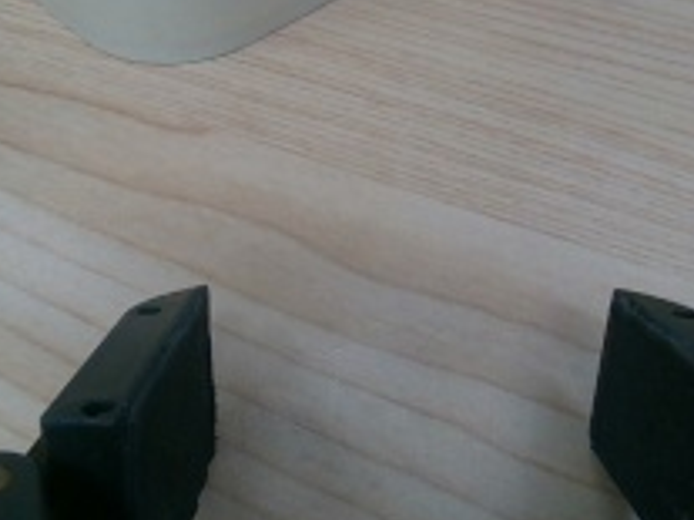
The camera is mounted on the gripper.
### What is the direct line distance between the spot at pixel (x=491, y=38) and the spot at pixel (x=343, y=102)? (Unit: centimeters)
Estimated: 3.6 centimetres.

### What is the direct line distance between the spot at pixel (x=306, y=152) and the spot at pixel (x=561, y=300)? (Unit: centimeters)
Estimated: 5.3 centimetres.

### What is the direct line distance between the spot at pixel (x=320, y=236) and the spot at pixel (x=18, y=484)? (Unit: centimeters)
Estimated: 7.3 centimetres.

